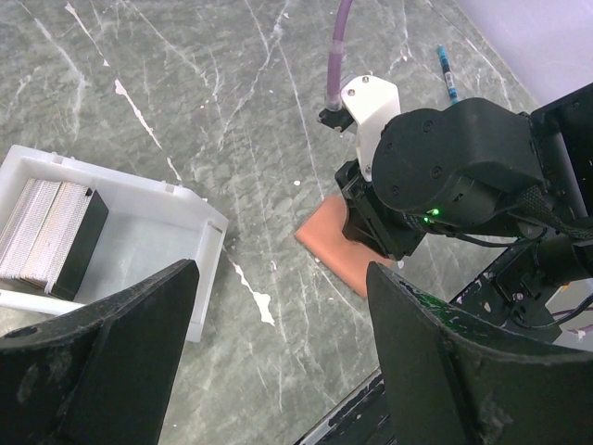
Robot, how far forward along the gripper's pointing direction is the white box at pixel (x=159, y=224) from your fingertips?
15.6 cm
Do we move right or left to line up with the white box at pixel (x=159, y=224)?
left
